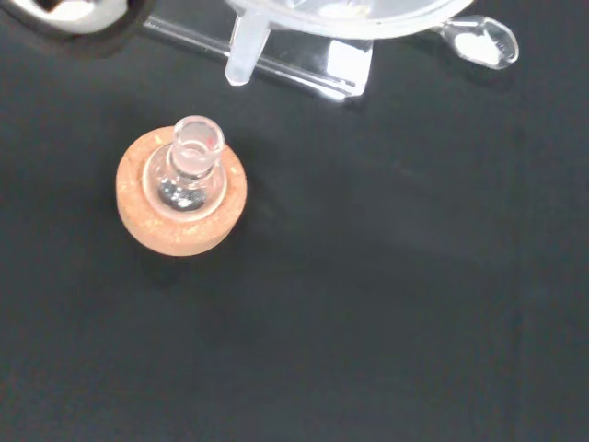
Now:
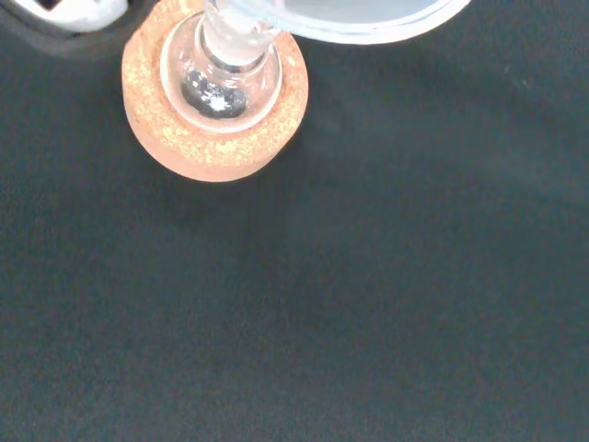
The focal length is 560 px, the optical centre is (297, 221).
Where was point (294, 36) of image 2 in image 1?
[235, 153]
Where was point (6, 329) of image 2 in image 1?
[34, 371]
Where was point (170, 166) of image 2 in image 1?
[151, 246]
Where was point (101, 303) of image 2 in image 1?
[102, 349]
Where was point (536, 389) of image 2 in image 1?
[436, 401]
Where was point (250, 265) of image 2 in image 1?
[212, 316]
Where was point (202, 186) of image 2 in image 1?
[174, 260]
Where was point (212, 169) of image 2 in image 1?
[180, 247]
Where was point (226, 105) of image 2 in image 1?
[189, 202]
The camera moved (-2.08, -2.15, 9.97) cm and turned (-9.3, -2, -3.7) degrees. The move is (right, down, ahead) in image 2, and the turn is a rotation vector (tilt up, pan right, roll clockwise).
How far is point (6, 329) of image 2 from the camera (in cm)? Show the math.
In image 1: (34, 371)
Lens distortion: small
Corrected for the turn = (34, 371) rotated by (9.3, 2, 3.7) degrees = (58, 260)
Parallax in y = 260 - 329 = -69 px
Pixels from centre = 260 - 221 = 39 px
Depth = (focal length × move down - pixels from centre × move ahead) / parallax = (560 × (-2.15) - 39 × 9.97) / (-69) = (-1204 - 388.83) / (-69) = -1592.83 / (-69) = 23.1 cm
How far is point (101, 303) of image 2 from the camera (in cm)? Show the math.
In image 1: (102, 349)
Lens distortion: small
Corrected for the turn = (102, 349) rotated by (9.3, 2, 3.7) degrees = (123, 243)
Parallax in y = 243 - 303 = -60 px
Pixels from centre = 243 - 221 = 22 px
Depth = (focal length × move down - pixels from centre × move ahead) / parallax = (560 × (-2.15) - 22 × 9.97) / (-60) = (-1204 - 219.34) / (-60) = -1423.34 / (-60) = 23.7 cm
